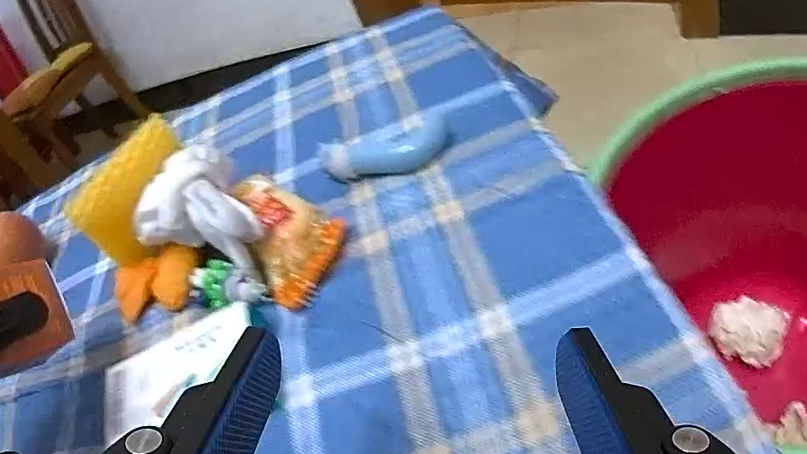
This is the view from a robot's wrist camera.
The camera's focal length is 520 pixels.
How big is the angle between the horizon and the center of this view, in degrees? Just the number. 43
